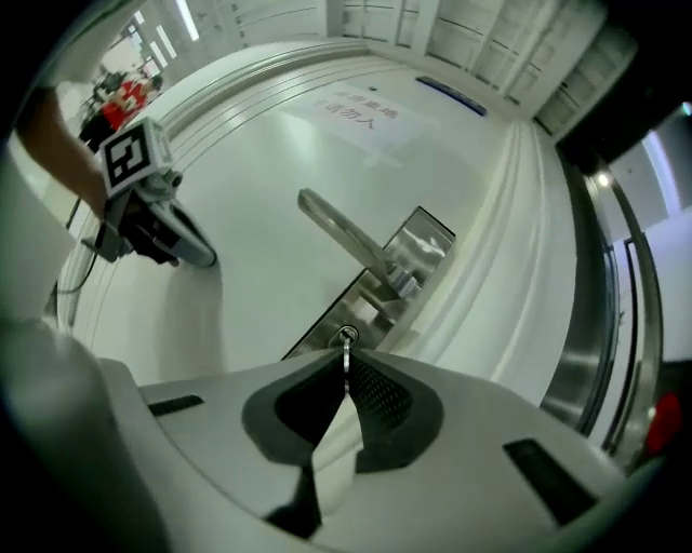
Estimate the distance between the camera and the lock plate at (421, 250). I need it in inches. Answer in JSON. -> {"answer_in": 8.0}
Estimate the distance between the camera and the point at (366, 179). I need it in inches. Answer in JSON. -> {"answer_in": 9.2}
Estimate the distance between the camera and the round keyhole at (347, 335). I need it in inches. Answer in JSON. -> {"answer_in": 6.8}
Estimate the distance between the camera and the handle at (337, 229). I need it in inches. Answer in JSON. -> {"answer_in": 5.4}
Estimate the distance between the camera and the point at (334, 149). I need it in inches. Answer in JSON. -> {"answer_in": 9.7}
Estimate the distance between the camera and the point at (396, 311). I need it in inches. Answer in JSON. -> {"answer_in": 7.1}
